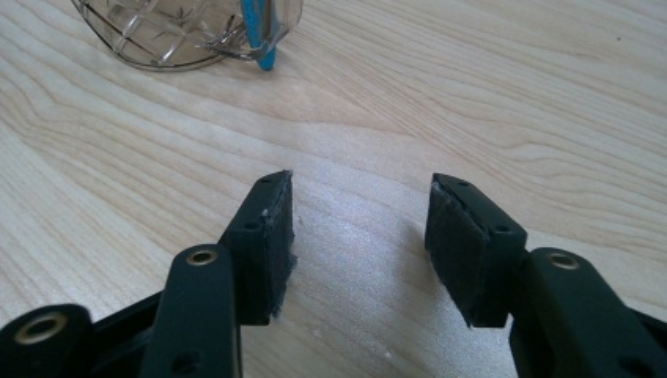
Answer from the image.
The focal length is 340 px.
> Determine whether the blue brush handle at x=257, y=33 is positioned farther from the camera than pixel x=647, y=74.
No
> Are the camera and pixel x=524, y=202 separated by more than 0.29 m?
No
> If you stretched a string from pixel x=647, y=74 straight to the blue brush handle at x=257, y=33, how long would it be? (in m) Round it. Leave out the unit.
0.18
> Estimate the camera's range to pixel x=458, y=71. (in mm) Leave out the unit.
153
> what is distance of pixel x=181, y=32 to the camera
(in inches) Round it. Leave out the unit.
5
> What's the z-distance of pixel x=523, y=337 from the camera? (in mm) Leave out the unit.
66
